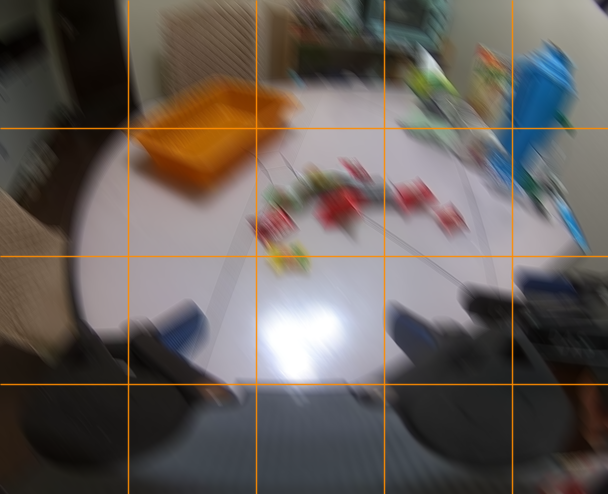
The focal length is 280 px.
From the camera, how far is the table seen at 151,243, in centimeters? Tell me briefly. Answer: Roughly 36.9 cm.
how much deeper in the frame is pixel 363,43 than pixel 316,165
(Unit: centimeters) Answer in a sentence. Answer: Pixel 363,43 sits 54.0 cm further back.
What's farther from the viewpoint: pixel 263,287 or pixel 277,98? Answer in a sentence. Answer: Pixel 277,98 is the more distant one.
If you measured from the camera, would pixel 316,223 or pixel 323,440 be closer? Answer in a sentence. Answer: It looks like pixel 323,440 is nearer.
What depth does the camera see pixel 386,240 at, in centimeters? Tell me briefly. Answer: Somewhere near 39.9 cm.
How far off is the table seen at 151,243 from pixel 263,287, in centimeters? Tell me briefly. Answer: ~17.7 cm
